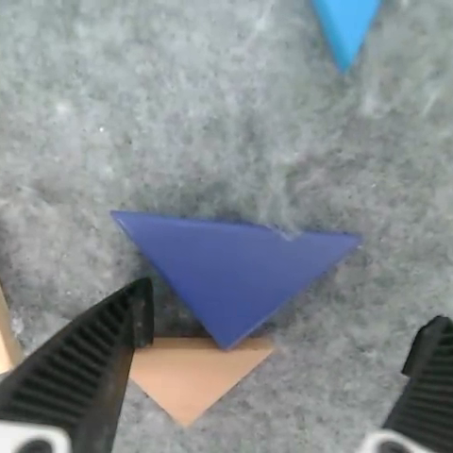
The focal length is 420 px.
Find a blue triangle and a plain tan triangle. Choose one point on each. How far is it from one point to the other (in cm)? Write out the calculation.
Blue triangle: at (234, 273), depth: about 11.2 cm
Plain tan triangle: at (183, 373), depth: about 11.8 cm
Offset across the image: about 3.1 cm
Depth offset = 11.8 - 11.2 = 0.6 cm
Total distance = sqrt(offset across the image^2 + depth offset^2) = sqrt(3.1^2 + 0.6^2) = 3.2 cm
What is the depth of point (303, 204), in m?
0.118
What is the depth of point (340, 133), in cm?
11.5
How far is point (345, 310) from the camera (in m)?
0.123
